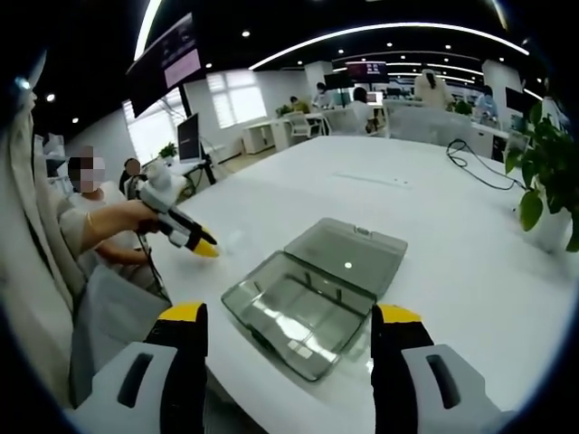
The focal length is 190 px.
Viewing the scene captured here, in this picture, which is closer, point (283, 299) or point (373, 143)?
point (283, 299)

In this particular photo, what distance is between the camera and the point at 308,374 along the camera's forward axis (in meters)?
0.163

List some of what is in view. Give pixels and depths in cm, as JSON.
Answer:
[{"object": "box", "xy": [280, 306], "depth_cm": 25.2}]

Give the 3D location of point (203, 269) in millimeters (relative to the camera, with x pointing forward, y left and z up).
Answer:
(352, 178, -100)

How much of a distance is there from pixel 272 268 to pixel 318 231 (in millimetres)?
109

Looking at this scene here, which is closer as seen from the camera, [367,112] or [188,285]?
[188,285]

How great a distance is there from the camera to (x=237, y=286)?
0.243m

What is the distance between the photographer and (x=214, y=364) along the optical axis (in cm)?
18.6

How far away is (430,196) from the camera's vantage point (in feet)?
1.279

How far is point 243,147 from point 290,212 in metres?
5.129

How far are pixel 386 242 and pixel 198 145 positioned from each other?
85.9 centimetres

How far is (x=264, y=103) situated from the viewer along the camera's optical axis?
4945 millimetres

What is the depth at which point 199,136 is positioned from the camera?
75.5 centimetres

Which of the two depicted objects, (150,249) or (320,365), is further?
(150,249)

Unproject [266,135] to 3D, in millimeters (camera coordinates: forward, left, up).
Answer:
(4615, 623, 2240)

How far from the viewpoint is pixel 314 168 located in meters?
0.693

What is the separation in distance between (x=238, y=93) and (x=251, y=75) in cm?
77.8

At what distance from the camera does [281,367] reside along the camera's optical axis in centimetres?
17.7
